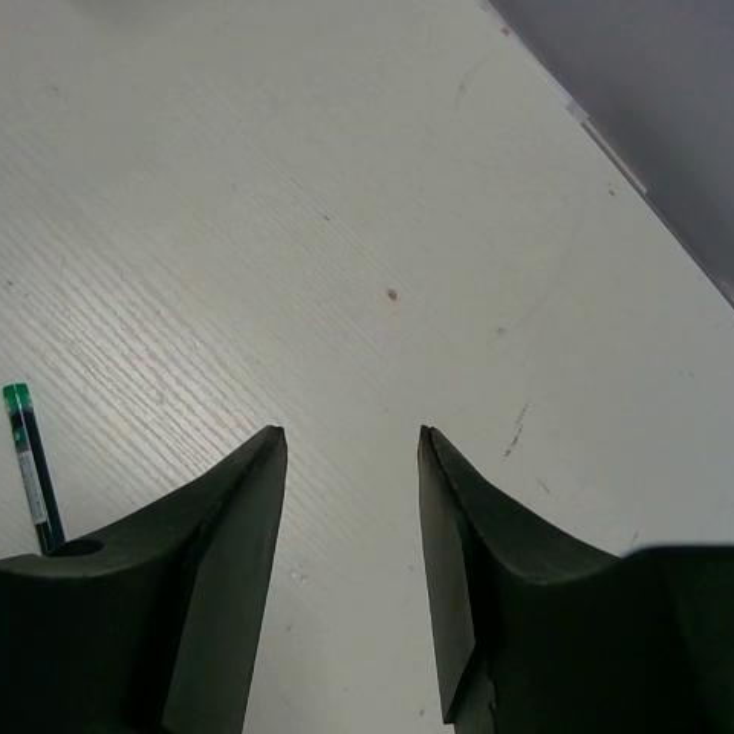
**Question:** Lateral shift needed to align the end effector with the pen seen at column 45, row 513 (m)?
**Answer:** left 0.132

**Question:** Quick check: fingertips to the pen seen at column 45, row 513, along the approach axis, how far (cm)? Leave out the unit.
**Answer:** 2.9

